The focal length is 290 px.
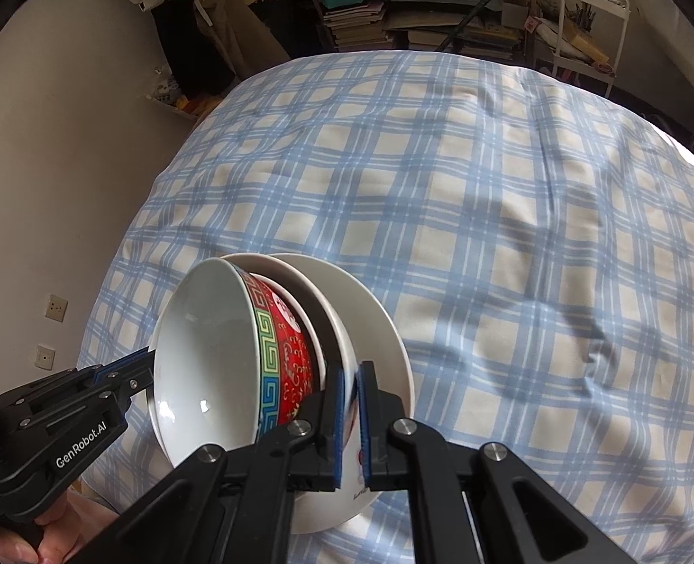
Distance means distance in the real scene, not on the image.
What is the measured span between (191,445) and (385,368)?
116 millimetres

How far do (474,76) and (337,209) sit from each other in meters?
0.244

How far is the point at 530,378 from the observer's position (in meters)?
0.153

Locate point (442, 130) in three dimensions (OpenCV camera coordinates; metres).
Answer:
(0.086, -0.140, 0.232)

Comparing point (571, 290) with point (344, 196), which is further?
point (344, 196)

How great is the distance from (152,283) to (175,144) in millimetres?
1046

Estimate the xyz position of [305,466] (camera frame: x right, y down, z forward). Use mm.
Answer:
(-11, 47, 64)

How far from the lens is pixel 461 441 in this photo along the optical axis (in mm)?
153

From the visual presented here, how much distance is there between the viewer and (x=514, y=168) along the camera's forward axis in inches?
8.04

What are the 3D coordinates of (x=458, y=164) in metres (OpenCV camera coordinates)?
(0.090, -0.096, 0.213)

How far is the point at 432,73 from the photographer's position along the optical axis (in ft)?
0.901

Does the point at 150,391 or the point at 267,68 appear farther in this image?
the point at 267,68

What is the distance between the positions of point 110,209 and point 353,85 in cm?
104.1

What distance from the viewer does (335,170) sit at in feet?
0.813

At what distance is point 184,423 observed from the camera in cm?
13.2

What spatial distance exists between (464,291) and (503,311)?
0.098 feet

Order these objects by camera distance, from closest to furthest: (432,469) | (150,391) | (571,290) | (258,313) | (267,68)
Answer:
(432,469) < (258,313) < (150,391) < (571,290) < (267,68)

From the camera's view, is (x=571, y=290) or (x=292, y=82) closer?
(x=571, y=290)

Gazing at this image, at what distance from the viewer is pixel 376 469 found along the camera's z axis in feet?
0.205

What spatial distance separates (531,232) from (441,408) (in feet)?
0.455

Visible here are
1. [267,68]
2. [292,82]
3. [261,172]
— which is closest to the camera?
[261,172]

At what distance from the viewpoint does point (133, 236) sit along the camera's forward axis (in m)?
0.334

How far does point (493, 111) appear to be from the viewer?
23.7cm
